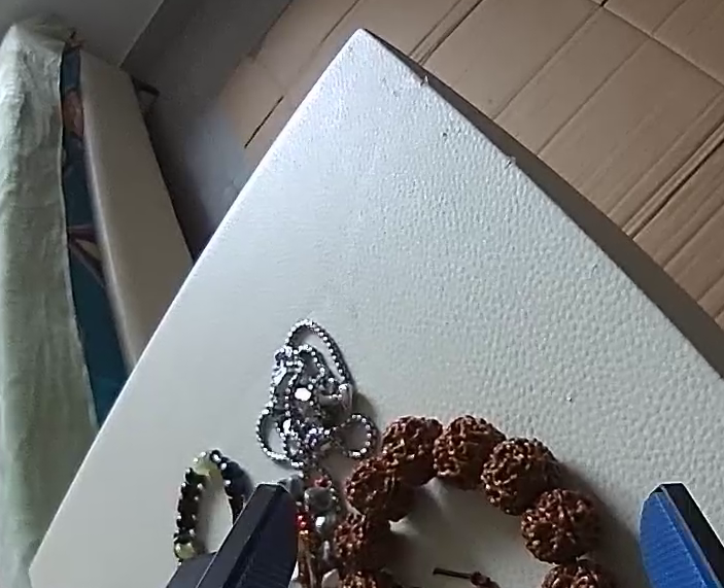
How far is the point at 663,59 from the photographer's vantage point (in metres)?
0.619

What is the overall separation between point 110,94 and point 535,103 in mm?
993

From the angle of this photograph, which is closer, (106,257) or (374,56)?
(374,56)

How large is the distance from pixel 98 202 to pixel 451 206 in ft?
2.868

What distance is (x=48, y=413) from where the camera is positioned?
560 mm

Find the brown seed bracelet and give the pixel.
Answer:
[490, 579]

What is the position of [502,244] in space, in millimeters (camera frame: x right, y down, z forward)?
(39, -14, 177)

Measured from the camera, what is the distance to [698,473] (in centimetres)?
12.3

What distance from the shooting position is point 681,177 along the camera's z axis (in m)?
0.574

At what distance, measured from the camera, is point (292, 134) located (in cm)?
26.6

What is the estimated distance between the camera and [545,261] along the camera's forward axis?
0.543 feet

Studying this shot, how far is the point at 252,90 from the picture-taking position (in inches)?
48.02

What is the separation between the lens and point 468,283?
0.183 metres

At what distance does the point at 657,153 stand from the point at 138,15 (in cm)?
144.6

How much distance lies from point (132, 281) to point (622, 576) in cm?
80.0

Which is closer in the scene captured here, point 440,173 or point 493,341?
point 493,341

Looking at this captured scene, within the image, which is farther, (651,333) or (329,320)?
(329,320)

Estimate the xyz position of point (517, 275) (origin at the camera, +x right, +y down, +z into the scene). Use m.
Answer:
(0.043, -0.005, 0.171)
